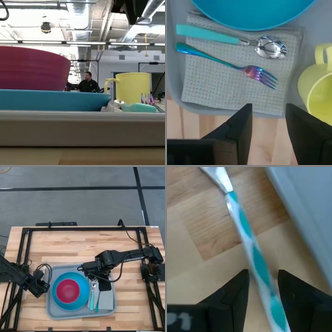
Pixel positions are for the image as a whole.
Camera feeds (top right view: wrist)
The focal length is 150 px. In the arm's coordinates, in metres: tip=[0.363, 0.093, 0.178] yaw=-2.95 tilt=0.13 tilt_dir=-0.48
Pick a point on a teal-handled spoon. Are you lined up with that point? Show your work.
Teal-handled spoon: pixel (231, 41)
Spot straight below the gripper: (270, 67)
Offset right in the picture ≈ -0.069 m
Offset up in the picture ≈ 0.046 m
Picture right, in the arm's axes = (cos(yaw), sin(yaw)) = (cos(-2.95), sin(-2.95)) = (-0.982, -0.190)
Picture up, in the arm's axes = (-sin(yaw), cos(yaw)) = (0.190, -0.982)
Move = offset right * picture right + offset up * picture up = -0.069 * (-0.982, -0.190) + 0.046 * (0.190, -0.982) = (0.076, -0.032) m
Target = tip + move = (0.363, 0.093) + (0.076, -0.032) = (0.439, 0.061) m
Length of the move = sqrt(0.076^2 + (-0.032)^2) = 0.082 m
Lined up (within 0.02 m)? 0.082 >= 0.02, so no
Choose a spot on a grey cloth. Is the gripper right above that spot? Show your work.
Grey cloth: pixel (231, 87)
Spot straight below the gripper: (270, 67)
Offset right in the picture ≈ -0.072 m
Offset up in the picture ≈ -0.038 m
Picture right, in the arm's axes = (cos(yaw), sin(yaw)) = (cos(-2.95), sin(-2.95)) = (-0.982, -0.190)
Picture up, in the arm's axes = (-sin(yaw), cos(yaw)) = (0.190, -0.982)
Move = offset right * picture right + offset up * picture up = -0.072 * (-0.982, -0.190) + (-0.038) * (0.190, -0.982) = (0.063, 0.051) m
Target = tip + move = (0.363, 0.093) + (0.063, 0.051) = (0.426, 0.144) m
Length of the move = sqrt(0.063^2 + 0.051^2) = 0.081 m
Lined up (within 0.02 m)? 0.081 >= 0.02, so no
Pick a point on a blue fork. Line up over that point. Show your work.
Blue fork: pixel (226, 64)
Spot straight below the gripper: (270, 67)
Offset right in the picture ≈ -0.079 m
Offset up in the picture ≈ 0.005 m
Picture right, in the arm's axes = (cos(yaw), sin(yaw)) = (cos(-2.95), sin(-2.95)) = (-0.982, -0.190)
Picture up, in the arm's axes = (-sin(yaw), cos(yaw)) = (0.190, -0.982)
Move = offset right * picture right + offset up * picture up = -0.079 * (-0.982, -0.190) + 0.005 * (0.190, -0.982) = (0.079, 0.010) m
Target = tip + move = (0.363, 0.093) + (0.079, 0.010) = (0.442, 0.103) m
Length of the move = sqrt(0.079^2 + 0.010^2) = 0.080 m
Lined up before moving (within 0.02 m)? 0.080 >= 0.02, so no
